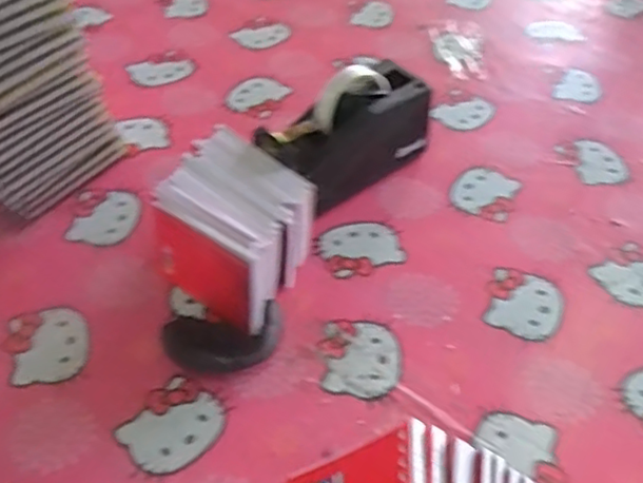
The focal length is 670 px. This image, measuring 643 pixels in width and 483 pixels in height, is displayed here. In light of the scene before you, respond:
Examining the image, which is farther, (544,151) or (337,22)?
(337,22)

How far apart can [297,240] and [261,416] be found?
0.538 ft

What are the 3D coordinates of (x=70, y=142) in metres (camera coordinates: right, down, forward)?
(-0.256, -0.101, 0.713)

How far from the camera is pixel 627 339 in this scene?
59.0 cm

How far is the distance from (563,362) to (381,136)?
0.29 metres

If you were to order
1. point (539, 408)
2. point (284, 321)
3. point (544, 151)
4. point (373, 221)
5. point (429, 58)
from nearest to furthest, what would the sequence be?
point (539, 408) → point (284, 321) → point (373, 221) → point (544, 151) → point (429, 58)

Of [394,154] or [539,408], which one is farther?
[394,154]

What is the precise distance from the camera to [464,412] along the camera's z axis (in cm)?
55.4

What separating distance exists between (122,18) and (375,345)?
66.3cm

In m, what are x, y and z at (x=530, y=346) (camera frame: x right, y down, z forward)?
(0.190, 0.095, 0.592)

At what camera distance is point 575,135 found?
0.79 metres

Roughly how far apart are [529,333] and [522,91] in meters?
0.38

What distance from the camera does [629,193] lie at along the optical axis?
28.40 inches

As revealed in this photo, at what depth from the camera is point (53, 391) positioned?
58.6 centimetres

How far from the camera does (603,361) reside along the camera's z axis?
576 millimetres

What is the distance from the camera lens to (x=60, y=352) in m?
0.61

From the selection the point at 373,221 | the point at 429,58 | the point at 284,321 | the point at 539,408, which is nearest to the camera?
the point at 539,408

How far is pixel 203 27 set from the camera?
3.184 ft

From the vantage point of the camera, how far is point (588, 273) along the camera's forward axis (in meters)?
0.65

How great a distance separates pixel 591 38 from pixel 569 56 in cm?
6.3

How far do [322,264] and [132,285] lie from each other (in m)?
0.18

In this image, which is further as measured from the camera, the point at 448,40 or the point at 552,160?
the point at 448,40

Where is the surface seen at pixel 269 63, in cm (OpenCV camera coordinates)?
(-6.8, -23.8, 91.2)
